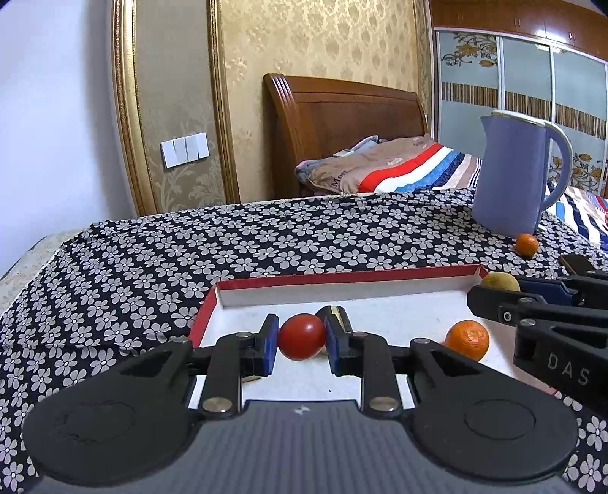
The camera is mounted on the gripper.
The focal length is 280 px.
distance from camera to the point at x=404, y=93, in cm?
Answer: Looking through the camera, the point at x=404, y=93 is about 200.2 cm away.
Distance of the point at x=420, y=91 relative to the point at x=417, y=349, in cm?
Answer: The 3D distance between the point at x=417, y=349 and the point at x=420, y=91 comes to 295.7 cm.
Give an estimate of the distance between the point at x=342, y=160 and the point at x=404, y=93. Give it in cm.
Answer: The direct distance between the point at x=342, y=160 and the point at x=404, y=93 works out to 141.0 cm.
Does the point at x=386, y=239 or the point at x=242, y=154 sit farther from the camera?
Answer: Measured from the camera, the farther of the point at x=386, y=239 and the point at x=242, y=154 is the point at x=242, y=154.
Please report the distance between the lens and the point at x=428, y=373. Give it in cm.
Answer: Measured from the camera, the point at x=428, y=373 is 7.0 cm away.
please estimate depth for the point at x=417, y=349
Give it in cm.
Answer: The point at x=417, y=349 lies at roughly 8.8 cm from the camera.
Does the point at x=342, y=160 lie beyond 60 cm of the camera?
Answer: Yes
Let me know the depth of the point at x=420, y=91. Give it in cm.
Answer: From the viewpoint of this photo, the point at x=420, y=91 is 229.5 cm away.
